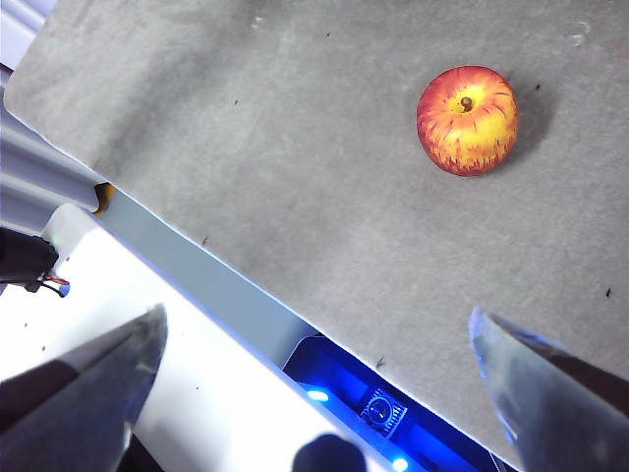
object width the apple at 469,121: 0.067 m
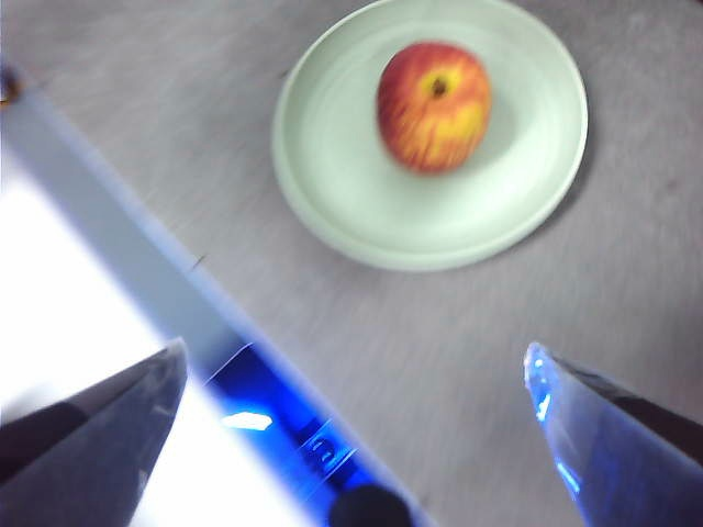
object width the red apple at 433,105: 0.064 m
